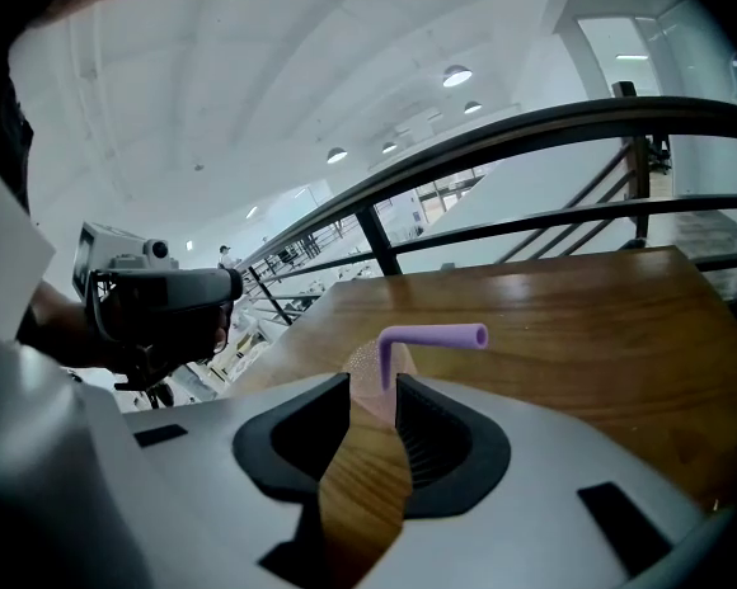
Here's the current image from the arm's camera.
Seen from the camera, the surface at <487, 305> lies at a depth of 33 cm.
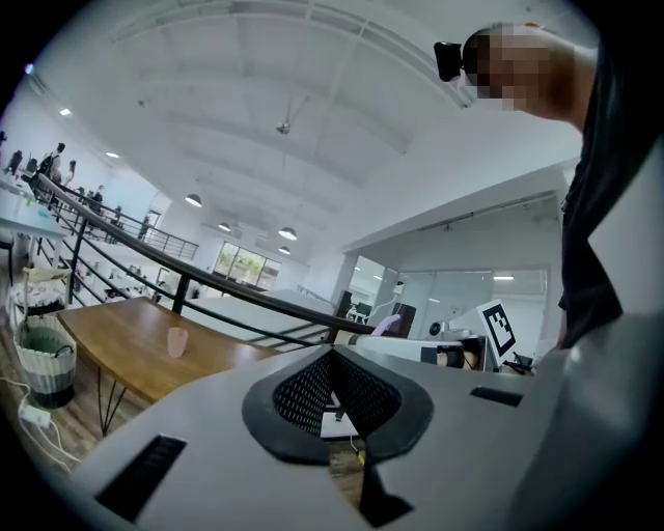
Seen from the camera, the surface at <258, 233> lies at a depth of 694 cm.
